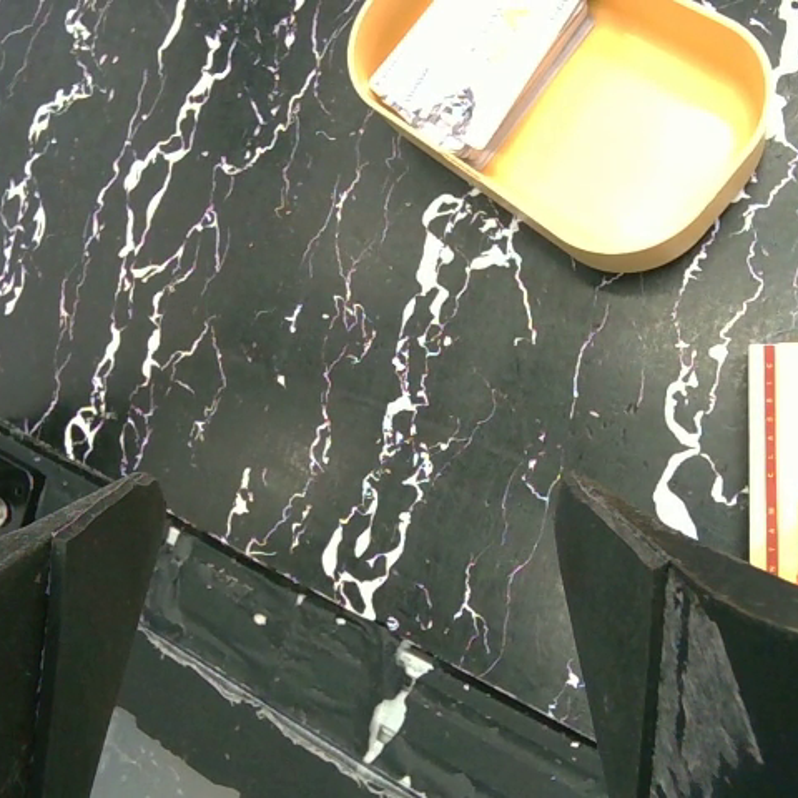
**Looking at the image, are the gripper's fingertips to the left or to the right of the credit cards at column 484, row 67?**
Left.

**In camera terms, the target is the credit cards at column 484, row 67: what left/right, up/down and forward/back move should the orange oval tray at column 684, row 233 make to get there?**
0.072 metres left, 0.086 metres up, 0.044 metres forward.

